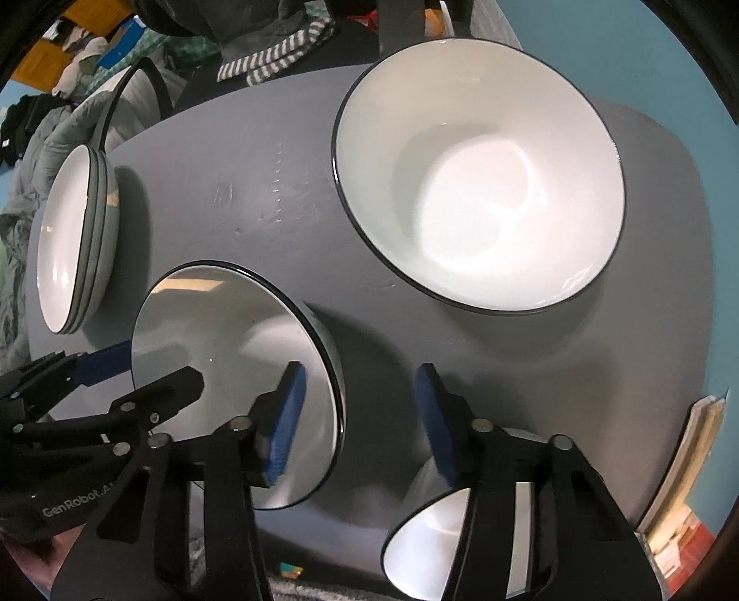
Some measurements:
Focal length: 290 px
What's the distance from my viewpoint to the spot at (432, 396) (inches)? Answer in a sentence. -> The spot at (432, 396) lies at roughly 3.7 in from the camera.
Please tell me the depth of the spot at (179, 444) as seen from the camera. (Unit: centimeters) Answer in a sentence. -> From where the picture was taken, the spot at (179, 444) is about 6.5 cm away.
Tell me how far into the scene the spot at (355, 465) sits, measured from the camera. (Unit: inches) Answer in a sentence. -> Relative to the camera, the spot at (355, 465) sits at a depth of 5.7 in.
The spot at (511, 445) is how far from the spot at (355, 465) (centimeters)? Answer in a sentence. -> The spot at (355, 465) and the spot at (511, 445) sit about 10.7 cm from each other.
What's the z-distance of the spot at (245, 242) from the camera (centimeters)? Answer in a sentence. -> The spot at (245, 242) appears at a camera distance of 15.2 cm.
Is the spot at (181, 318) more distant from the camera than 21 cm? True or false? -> False.
